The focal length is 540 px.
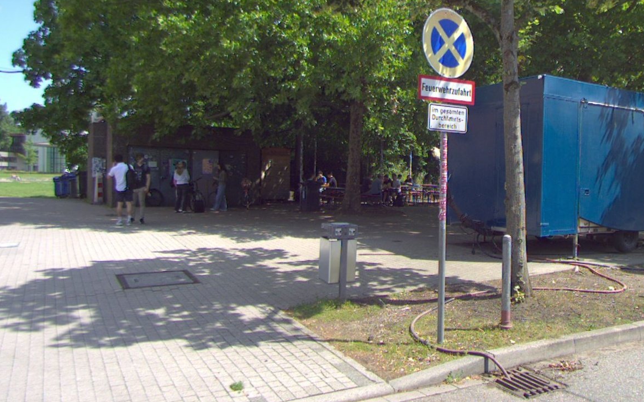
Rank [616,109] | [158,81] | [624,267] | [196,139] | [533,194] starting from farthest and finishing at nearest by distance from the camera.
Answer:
[196,139], [158,81], [616,109], [533,194], [624,267]

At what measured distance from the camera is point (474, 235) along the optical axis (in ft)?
34.9

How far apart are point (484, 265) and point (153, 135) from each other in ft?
44.8

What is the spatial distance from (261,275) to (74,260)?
2860 millimetres

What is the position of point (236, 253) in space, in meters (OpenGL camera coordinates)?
(-1.38, -0.82, -9.11)

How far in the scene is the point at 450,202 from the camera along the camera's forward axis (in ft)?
30.8

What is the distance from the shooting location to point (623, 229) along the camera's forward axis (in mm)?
9971

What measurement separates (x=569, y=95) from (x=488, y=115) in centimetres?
142

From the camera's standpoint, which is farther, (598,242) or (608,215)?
(598,242)

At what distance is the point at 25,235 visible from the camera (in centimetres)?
1080

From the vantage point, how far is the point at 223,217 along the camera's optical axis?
602 inches

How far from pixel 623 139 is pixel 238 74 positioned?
7.94 m

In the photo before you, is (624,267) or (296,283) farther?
(624,267)

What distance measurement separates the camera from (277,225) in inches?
500

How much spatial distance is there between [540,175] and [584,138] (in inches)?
46.9

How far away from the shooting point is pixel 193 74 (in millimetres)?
15026

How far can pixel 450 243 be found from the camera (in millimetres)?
10141

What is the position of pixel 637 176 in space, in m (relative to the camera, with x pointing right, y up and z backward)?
(6.05, 0.44, -9.83)

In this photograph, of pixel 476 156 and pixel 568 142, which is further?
pixel 476 156

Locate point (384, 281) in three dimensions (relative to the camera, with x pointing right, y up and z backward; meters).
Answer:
(0.83, -1.02, -7.13)

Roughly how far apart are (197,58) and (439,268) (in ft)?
26.1

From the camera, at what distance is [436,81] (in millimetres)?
4894

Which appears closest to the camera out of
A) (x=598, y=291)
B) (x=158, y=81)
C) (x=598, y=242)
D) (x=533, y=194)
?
(x=598, y=291)
